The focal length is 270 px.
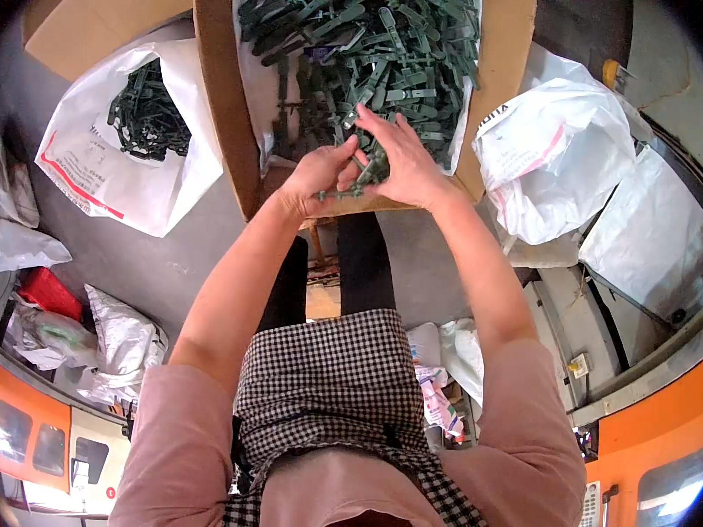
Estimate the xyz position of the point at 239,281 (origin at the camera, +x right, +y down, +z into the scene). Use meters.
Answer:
(-0.121, 0.019, 0.276)

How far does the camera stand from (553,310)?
3.159 feet

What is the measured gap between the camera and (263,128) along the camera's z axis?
0.517m

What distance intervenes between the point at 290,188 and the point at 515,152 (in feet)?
1.209

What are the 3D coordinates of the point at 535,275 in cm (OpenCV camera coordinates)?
(86.2, 5.0, 105.3)

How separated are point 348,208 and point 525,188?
44.6 cm

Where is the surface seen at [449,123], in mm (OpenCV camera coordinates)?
(214, -306, 506)

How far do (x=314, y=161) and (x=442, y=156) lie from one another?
39.4 centimetres

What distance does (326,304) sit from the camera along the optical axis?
86.1cm

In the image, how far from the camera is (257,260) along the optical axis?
0.957 feet

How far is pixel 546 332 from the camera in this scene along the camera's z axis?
35.86 inches

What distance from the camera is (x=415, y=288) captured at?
127.0 cm

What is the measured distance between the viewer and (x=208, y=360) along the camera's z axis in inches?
9.46

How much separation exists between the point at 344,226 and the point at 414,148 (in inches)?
13.98

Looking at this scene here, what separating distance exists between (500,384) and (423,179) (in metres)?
0.253

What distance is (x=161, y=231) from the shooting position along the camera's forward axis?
0.374 metres

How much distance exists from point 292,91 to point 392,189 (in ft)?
1.090

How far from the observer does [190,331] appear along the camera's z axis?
245 mm
